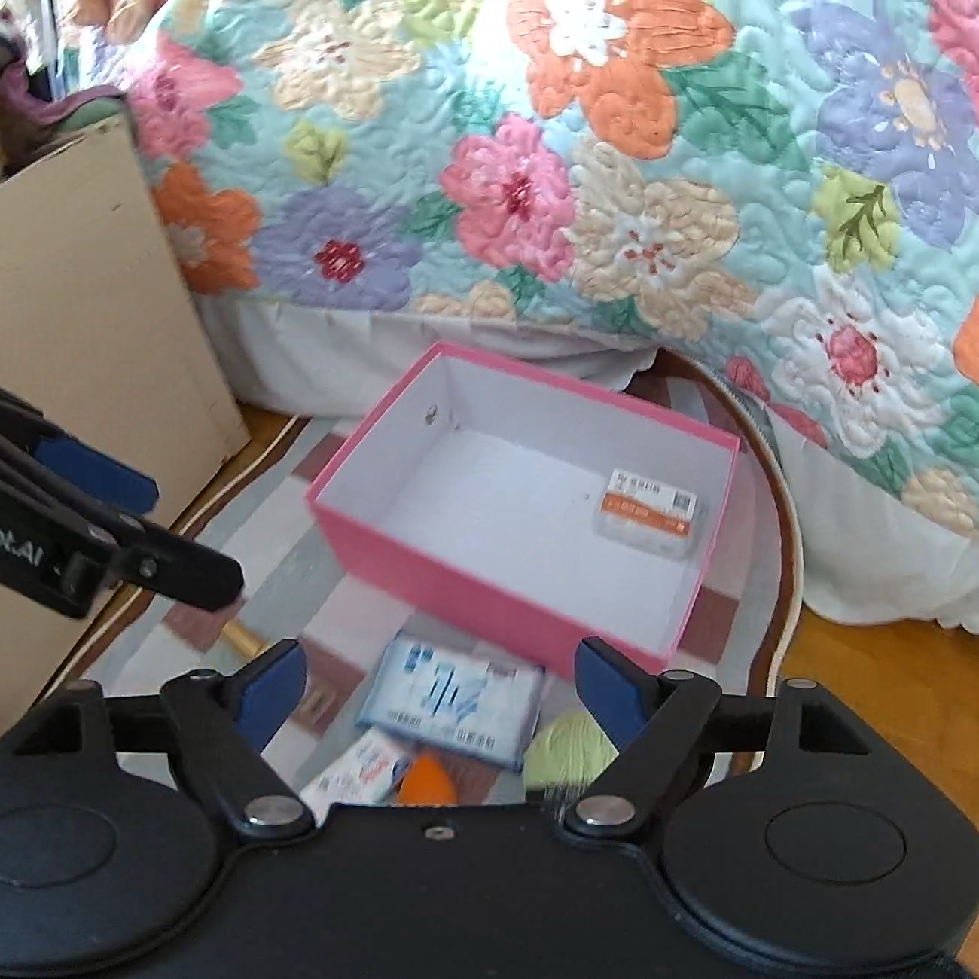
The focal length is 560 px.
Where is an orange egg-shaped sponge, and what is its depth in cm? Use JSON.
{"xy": [427, 780], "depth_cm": 35.1}
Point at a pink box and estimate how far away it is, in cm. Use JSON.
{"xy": [446, 584], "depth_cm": 38.5}
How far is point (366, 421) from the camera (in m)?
0.445
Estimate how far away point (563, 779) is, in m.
0.307
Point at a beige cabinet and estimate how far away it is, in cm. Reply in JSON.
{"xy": [39, 317], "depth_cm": 32.7}
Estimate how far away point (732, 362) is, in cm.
37.3
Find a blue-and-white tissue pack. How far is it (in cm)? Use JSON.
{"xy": [457, 697], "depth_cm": 39.7}
